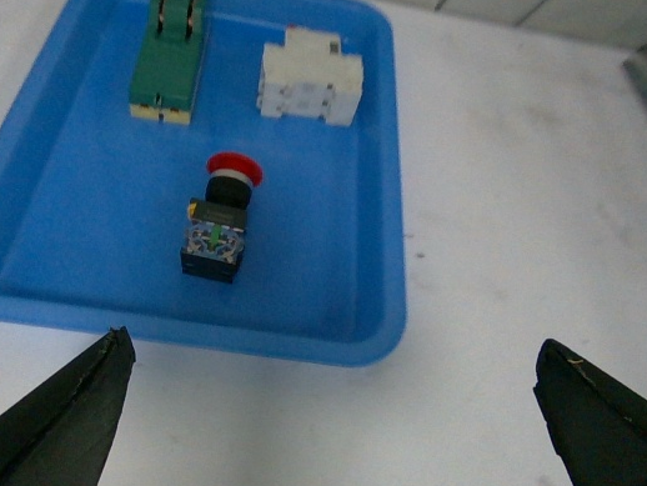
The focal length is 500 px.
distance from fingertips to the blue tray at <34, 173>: 28.6 centimeters
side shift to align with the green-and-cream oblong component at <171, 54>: left 9.1 centimeters
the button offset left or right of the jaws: left 4.7 centimeters
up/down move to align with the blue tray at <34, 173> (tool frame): down 6.0 centimeters
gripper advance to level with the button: 18.3 centimeters
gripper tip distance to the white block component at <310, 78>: 29.9 centimeters
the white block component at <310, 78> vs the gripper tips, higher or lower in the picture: higher
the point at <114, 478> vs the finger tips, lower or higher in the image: lower
